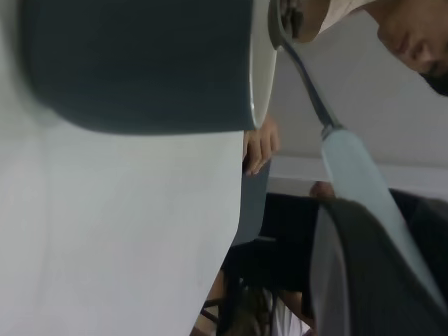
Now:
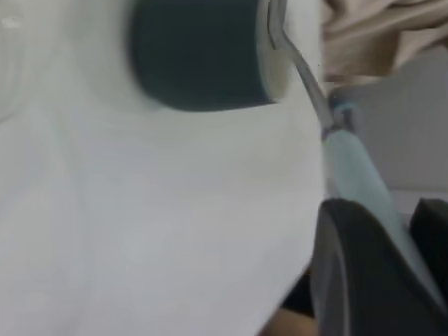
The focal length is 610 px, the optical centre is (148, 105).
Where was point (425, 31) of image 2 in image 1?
out of view
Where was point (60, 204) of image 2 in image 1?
out of view
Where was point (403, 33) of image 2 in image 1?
out of view
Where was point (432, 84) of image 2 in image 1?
[349, 50]
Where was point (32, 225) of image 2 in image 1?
out of view
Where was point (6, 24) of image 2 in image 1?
out of view
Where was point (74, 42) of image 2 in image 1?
out of view
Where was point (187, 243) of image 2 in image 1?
[101, 301]
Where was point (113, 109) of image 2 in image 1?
out of view
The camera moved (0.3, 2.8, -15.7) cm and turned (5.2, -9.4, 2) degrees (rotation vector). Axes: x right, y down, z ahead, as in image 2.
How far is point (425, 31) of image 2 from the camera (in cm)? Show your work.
Same point in image 1: out of view, so can't triangulate
Depth ≈ 110.8 cm
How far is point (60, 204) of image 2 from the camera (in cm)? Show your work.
Same point in image 1: out of view, so can't triangulate
Depth ≈ 33.7 cm
